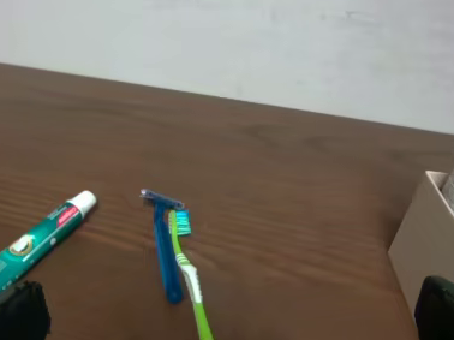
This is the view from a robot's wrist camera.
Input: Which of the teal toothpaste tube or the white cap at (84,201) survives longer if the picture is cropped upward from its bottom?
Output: the white cap
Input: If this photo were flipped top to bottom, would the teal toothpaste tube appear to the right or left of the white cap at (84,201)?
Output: left
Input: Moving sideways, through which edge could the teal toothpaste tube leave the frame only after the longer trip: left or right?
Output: right
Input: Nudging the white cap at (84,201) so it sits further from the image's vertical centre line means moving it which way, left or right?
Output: left
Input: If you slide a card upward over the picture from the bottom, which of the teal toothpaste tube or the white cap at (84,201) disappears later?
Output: the white cap
